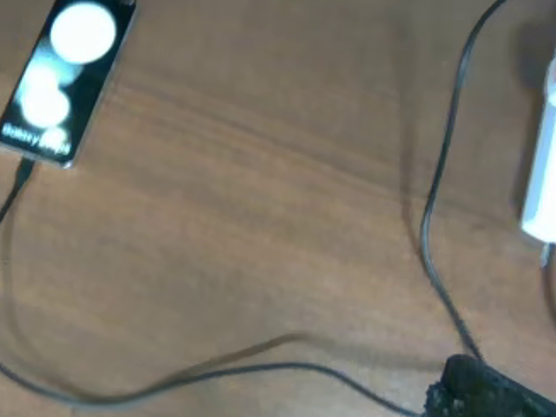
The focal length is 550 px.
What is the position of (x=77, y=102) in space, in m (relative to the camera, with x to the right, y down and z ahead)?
(-0.166, -0.088, 0.435)

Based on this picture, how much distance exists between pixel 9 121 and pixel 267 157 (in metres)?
0.216

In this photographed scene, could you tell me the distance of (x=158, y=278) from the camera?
42.1 centimetres

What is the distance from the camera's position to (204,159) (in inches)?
17.66

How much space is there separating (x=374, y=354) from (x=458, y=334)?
0.218ft

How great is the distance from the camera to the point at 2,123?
420 mm

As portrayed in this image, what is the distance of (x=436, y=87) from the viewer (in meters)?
0.500

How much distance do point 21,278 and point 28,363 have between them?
0.063 m

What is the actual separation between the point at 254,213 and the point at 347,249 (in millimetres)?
78

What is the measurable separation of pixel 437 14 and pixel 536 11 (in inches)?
3.57

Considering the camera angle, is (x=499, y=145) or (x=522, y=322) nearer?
(x=522, y=322)

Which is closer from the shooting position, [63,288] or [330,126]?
[63,288]

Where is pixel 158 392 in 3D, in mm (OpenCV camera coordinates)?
(-88, 134, 403)

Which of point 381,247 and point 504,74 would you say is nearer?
point 381,247

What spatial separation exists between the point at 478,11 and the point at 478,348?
11.55 inches

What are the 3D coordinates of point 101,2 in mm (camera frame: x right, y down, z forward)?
(-155, -182, 460)

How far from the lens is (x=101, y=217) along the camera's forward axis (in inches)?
16.66

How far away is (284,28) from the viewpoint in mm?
489

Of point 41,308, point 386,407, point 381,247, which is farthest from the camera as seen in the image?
point 381,247

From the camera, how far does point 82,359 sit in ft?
1.303

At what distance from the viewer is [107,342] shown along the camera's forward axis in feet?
1.324

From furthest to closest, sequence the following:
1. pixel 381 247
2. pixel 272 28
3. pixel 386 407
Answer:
1. pixel 272 28
2. pixel 381 247
3. pixel 386 407

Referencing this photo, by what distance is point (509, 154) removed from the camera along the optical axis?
497 mm
